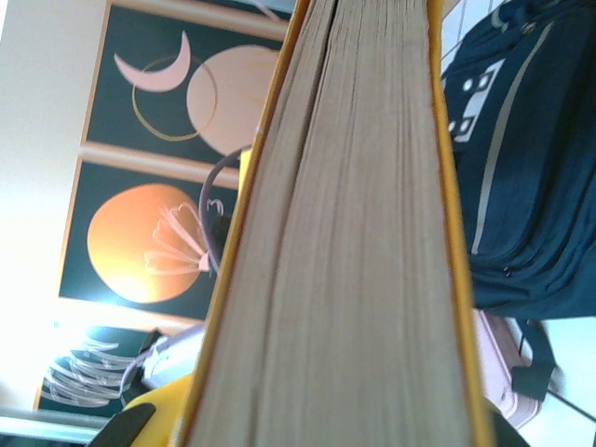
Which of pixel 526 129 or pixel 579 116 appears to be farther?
pixel 526 129

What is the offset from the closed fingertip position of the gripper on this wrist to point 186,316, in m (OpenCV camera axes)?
(-0.252, 0.165, 0.733)

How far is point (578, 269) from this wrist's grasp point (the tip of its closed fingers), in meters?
0.274

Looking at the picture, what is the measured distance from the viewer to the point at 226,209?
0.825 metres

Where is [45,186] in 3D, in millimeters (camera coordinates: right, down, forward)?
(-552, -89, 796)

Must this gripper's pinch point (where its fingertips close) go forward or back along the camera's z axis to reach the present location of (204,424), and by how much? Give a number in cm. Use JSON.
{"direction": "back", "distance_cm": 3.6}

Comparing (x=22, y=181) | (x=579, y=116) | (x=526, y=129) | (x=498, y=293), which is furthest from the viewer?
(x=22, y=181)

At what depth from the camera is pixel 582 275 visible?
270 mm

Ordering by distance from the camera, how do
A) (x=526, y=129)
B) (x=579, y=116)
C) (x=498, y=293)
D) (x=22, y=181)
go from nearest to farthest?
(x=579, y=116) → (x=526, y=129) → (x=498, y=293) → (x=22, y=181)

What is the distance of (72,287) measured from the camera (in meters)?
0.805

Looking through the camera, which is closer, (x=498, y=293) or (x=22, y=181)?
(x=498, y=293)

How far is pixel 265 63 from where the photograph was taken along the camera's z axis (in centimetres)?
82.8

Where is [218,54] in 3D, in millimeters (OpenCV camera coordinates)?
(-178, -387, 820)

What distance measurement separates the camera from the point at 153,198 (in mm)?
815

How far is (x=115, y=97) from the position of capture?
0.803m

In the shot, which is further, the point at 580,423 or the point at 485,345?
the point at 485,345

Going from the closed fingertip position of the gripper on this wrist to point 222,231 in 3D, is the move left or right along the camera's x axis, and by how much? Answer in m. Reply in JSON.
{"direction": "left", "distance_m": 0.072}

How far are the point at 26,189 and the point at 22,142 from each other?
10.1 centimetres

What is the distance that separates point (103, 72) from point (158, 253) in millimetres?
416

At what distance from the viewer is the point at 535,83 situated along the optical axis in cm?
32.3

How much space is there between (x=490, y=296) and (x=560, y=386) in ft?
0.316

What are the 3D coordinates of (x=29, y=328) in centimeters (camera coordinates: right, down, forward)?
(-59.1, 22.2, 80.2)

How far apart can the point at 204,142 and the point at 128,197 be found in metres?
0.207

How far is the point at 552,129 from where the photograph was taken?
0.942 feet

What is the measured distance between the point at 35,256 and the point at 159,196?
0.980 feet

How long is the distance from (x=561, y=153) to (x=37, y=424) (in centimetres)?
106.0

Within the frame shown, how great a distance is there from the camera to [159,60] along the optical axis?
2.655 feet
